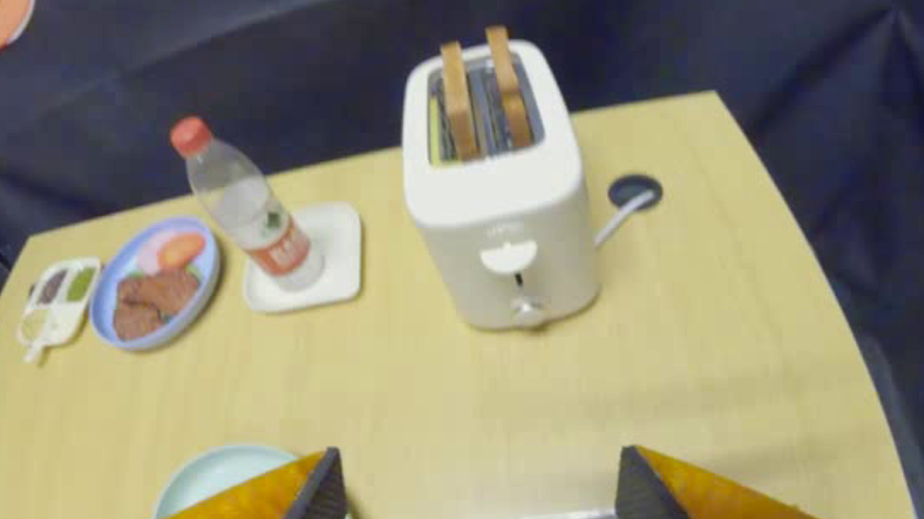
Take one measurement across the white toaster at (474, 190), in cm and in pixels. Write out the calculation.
Actual span: about 12.0 cm
Edge pixels: (409, 211), (580, 157)
Span in the image = sqrt((580 - 409)^2 + (211 - 157)^2) = 179 px
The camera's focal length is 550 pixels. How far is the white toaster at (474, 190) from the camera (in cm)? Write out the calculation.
Distance = focal length * actual span / span in the image = 550 * 12.0 / 179 = 36.9 cm
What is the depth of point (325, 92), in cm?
71.0
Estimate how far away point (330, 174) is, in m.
0.67
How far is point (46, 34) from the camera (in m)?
0.56
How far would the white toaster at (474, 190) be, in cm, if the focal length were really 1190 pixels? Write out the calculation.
Distance = focal length * actual span / span in the image = 1190 * 12.0 / 179 = 79.8 cm
